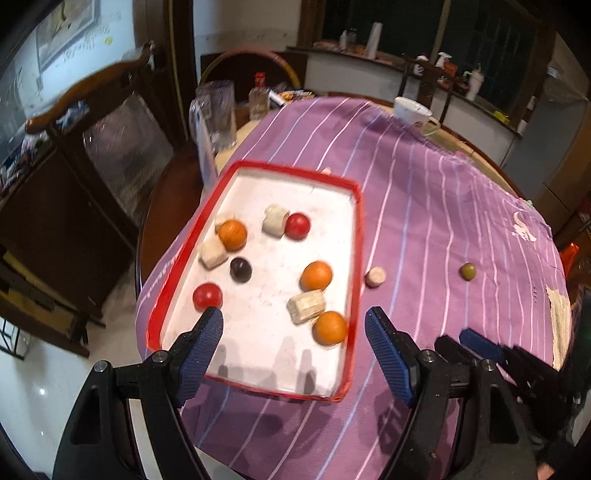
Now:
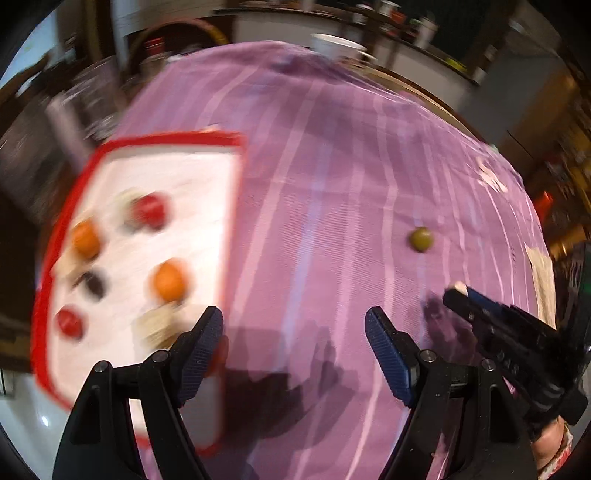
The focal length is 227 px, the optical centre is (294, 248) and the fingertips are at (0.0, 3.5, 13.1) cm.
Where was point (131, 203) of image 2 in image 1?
[285, 215]
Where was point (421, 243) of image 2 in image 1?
[467, 274]
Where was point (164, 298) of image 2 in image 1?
[311, 286]
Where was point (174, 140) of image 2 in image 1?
[303, 175]
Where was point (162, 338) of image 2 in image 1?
[313, 311]
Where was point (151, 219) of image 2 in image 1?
[296, 231]
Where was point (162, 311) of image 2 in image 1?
[314, 294]
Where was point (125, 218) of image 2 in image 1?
[268, 225]
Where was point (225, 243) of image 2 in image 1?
[352, 259]
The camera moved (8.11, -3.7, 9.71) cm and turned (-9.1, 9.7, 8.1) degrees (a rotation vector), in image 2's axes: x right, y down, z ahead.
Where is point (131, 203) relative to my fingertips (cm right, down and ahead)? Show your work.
Match in image 1: (285, 215)
Lens distortion: too large to triangulate
Depth by eye ≈ 16.5 cm
Right of the camera ≈ -14.8 cm
Down from the camera ≈ -4.1 cm
Offset = (right, down, depth) − fingertips = (-14.8, -4.1, 16.5) − (0.0, 3.5, 13.1) = (-14.8, -7.6, 3.4) cm
Between the fingers? no
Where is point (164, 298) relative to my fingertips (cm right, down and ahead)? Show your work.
Match in image 1: (311, 286)
Lens distortion: too large to triangulate
Depth by eye ≈ 14.7 cm
Right of the camera ≈ -9.7 cm
Down from the camera ≈ 3.7 cm
Offset = (right, down, depth) − fingertips = (-9.7, 3.7, 14.7) − (0.0, 3.5, 13.1) = (-9.7, 0.2, 1.6) cm
Between the fingers? no
